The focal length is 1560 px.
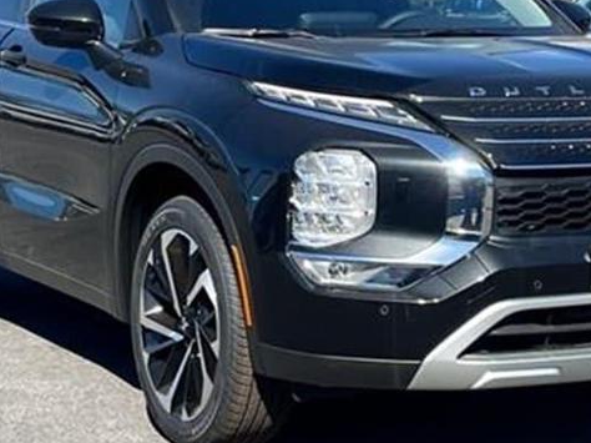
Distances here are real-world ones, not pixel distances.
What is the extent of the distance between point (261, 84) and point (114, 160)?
84 cm

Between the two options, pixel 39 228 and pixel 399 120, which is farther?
pixel 39 228

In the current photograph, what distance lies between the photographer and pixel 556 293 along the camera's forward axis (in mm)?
4459

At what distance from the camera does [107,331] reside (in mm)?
7070

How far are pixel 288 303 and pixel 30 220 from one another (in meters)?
1.90

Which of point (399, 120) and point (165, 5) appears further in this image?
point (165, 5)

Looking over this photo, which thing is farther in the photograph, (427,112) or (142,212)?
(142,212)

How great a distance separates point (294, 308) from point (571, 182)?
89cm

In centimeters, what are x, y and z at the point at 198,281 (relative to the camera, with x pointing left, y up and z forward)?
(31, -19, 503)

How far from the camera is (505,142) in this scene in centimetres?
448

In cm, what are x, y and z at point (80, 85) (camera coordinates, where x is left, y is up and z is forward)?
(78, 49, 569)

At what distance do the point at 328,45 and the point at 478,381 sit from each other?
133cm

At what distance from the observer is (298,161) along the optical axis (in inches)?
179

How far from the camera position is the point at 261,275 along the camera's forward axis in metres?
4.63

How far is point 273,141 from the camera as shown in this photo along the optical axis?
4614 mm

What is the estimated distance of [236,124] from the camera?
4.75 m

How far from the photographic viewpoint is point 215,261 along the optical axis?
4.83 metres

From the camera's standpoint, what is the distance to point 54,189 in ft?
19.5

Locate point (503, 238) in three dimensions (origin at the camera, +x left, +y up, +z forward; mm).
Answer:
(-595, -50, 4449)

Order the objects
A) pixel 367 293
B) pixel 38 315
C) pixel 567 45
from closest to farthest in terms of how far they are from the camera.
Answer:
pixel 367 293 → pixel 567 45 → pixel 38 315

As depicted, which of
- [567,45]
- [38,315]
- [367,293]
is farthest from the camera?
[38,315]

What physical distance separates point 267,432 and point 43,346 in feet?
6.77

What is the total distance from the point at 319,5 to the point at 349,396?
1.47 m
